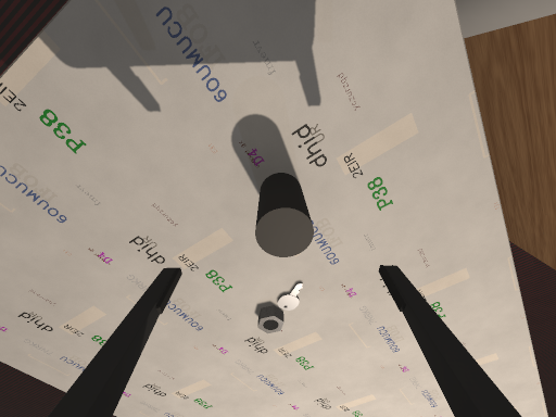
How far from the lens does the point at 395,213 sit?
0.206 m

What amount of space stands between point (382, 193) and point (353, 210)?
0.027 meters

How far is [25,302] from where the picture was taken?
0.800ft

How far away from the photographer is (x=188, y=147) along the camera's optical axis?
6.89 inches

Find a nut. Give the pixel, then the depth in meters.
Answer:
[270,314], 0.245 meters

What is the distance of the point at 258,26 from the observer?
14.3 cm

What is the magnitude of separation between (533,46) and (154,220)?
738mm

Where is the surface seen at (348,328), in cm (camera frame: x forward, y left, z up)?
(27.5, -8.3, -14.3)

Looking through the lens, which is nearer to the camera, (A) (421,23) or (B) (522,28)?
(A) (421,23)

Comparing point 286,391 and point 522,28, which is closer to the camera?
point 286,391

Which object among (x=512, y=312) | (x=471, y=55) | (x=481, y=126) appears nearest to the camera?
(x=481, y=126)

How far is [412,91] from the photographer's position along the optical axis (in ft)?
0.530

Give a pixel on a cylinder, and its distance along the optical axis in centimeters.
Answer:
[282, 217], 13.3 centimeters

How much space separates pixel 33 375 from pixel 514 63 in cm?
101.5

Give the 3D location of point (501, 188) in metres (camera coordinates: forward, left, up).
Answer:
(0.765, -0.736, 0.066)

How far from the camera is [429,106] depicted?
166 millimetres

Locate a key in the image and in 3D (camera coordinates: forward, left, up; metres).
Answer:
(290, 298), at (0.245, -0.013, -0.095)

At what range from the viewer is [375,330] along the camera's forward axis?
10.97 inches

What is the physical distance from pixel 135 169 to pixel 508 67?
77.5 centimetres

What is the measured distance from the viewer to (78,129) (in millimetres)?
168
